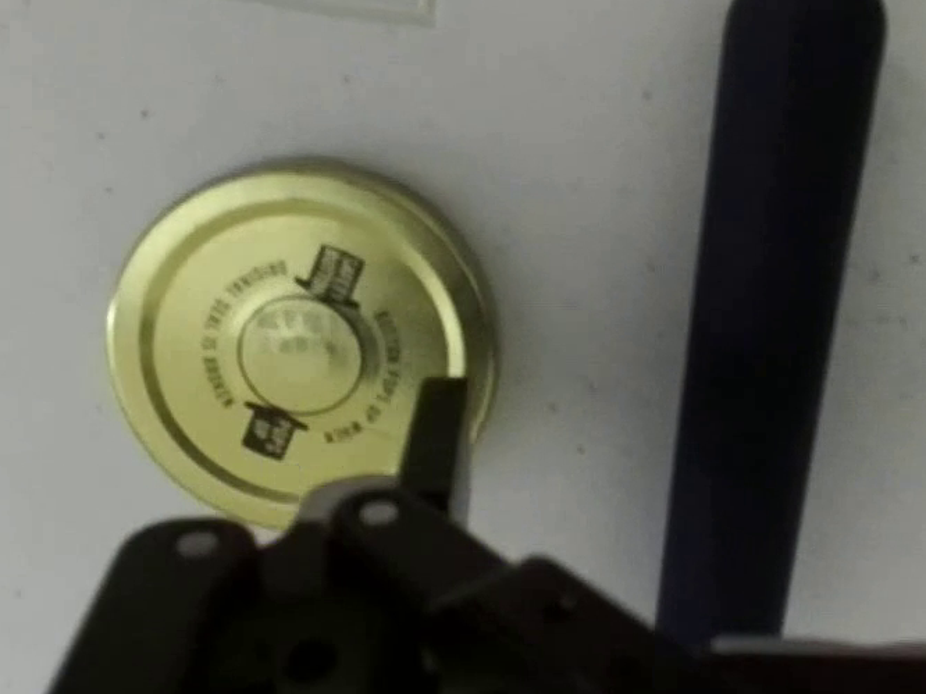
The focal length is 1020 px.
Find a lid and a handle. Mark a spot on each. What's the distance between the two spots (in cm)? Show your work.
Lid: at (288, 333), depth ≈ 17.2 cm
Handle: at (775, 244), depth ≈ 15.7 cm
Offset across the image ≈ 8.0 cm
Depth offset = 17.2 − 15.7 = 1.5 cm
Total distance = √(offset across the image² + depth offset²) = √(8.0² + 1.5²) = 8.1 cm
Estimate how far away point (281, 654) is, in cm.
11.0
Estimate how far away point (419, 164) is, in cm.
17.4
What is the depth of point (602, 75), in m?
0.171
